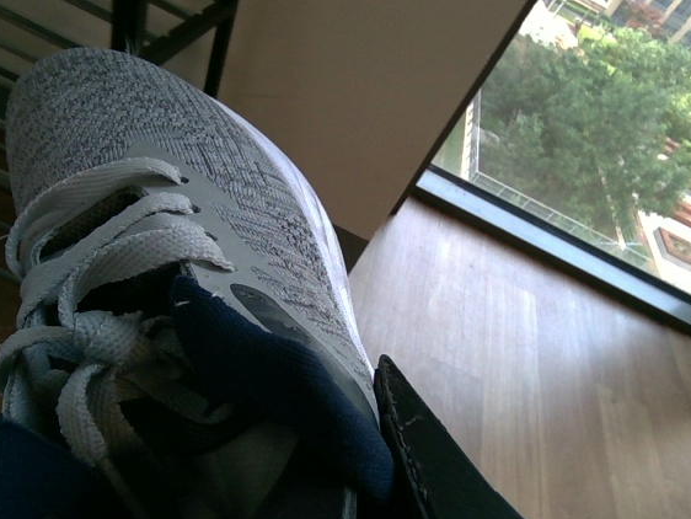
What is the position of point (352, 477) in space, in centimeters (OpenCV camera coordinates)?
(0.1, 2.8, 6.3)

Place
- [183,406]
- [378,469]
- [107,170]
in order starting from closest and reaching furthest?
1. [378,469]
2. [183,406]
3. [107,170]

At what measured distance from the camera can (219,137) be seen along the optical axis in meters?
0.145

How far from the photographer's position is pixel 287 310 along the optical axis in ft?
0.301

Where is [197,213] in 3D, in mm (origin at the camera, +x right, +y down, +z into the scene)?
(-34, -11, 112)

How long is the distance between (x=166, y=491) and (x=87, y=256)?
0.151 feet

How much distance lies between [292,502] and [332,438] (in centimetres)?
1.2

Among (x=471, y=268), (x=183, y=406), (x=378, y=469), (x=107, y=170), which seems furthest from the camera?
(x=471, y=268)

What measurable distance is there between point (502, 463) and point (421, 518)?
0.761 meters

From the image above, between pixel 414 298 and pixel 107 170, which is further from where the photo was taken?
pixel 414 298

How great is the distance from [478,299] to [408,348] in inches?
8.99

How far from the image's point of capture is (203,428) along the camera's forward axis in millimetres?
87

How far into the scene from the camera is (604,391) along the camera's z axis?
0.927 m

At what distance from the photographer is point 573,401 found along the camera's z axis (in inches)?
34.52

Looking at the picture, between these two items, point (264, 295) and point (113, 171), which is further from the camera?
point (113, 171)

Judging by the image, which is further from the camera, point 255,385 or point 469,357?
point 469,357

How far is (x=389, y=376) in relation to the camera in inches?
3.50

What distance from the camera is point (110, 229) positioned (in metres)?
0.101

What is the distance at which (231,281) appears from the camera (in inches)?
3.61

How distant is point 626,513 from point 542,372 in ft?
0.796

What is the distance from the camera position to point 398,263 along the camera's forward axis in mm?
932

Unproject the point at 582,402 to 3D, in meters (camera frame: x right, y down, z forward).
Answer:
(0.422, 0.256, 0.883)
